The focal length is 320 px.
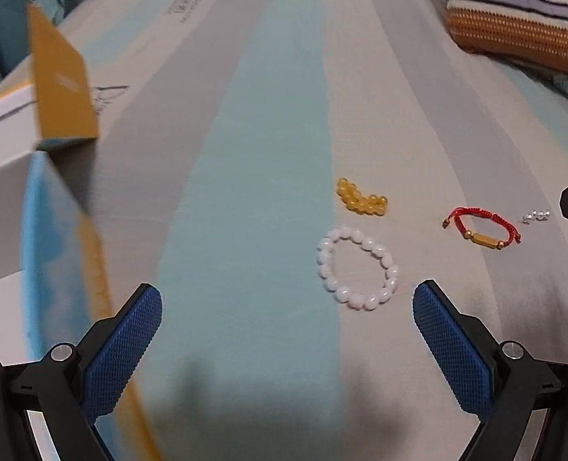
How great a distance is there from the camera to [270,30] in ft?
1.860

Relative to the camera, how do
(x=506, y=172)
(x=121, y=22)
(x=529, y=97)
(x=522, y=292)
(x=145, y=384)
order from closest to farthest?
(x=145, y=384)
(x=522, y=292)
(x=506, y=172)
(x=529, y=97)
(x=121, y=22)

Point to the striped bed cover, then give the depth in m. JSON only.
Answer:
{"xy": [258, 132], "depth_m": 0.363}

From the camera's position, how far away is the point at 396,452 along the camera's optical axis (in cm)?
17.5

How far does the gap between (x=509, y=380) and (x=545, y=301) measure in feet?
0.899

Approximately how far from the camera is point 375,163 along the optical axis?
0.333m

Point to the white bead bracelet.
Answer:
(358, 268)

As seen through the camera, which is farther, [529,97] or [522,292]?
[529,97]

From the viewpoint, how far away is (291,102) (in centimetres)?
40.4

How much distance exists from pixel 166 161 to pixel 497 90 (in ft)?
1.998

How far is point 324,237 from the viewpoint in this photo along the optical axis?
0.901ft

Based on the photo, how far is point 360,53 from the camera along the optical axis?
1.696 feet

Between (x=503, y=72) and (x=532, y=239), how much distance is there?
513 mm

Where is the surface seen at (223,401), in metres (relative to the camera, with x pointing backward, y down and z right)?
(-0.198, 0.122, -0.042)

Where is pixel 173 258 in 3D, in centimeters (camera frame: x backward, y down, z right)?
(-26.1, 2.5, -9.5)

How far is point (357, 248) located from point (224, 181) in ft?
0.483

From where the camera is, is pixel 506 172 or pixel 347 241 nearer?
pixel 347 241

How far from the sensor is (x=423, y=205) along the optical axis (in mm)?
298

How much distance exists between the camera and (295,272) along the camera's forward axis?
0.838ft
